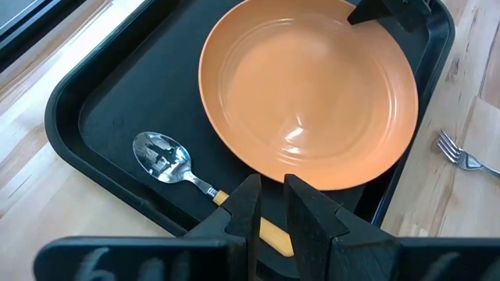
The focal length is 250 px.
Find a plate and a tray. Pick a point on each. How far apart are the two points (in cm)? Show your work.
Plate: at (308, 88), depth ~ 30.7 cm
Tray: at (127, 94), depth ~ 28.5 cm
Offset across the image ~ 20.9 cm
Depth offset = 30.7 - 28.5 = 2.2 cm
Distance = sqrt(offset across the image**2 + depth offset**2) = sqrt(20.9**2 + 2.2**2) = 21.0 cm
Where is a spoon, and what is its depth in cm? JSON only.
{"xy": [164, 158], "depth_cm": 25.3}
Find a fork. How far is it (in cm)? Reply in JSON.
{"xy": [458, 157], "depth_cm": 31.3}
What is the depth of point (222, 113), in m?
0.28
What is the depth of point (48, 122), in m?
0.24
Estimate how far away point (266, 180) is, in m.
0.28
